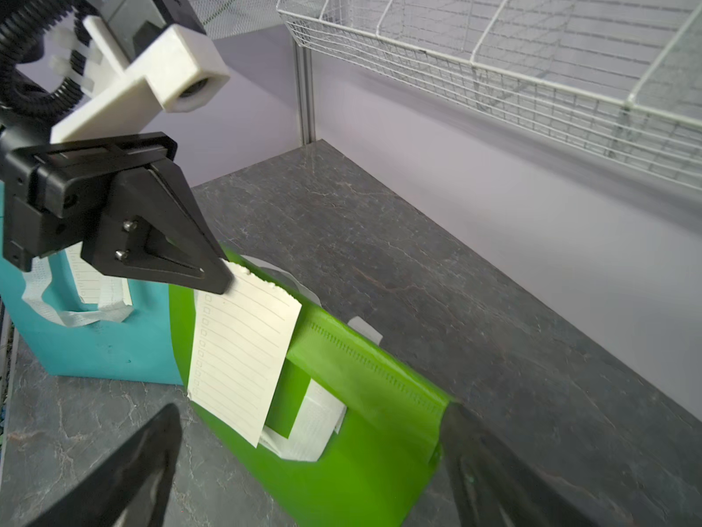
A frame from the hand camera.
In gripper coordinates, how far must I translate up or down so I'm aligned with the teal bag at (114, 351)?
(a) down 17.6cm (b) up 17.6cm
a
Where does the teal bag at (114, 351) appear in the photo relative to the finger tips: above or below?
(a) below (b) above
b
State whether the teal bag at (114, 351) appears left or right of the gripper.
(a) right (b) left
b
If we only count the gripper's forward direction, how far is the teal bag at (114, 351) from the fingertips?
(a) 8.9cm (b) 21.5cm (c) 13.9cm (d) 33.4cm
b
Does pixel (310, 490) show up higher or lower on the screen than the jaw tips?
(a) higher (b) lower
b
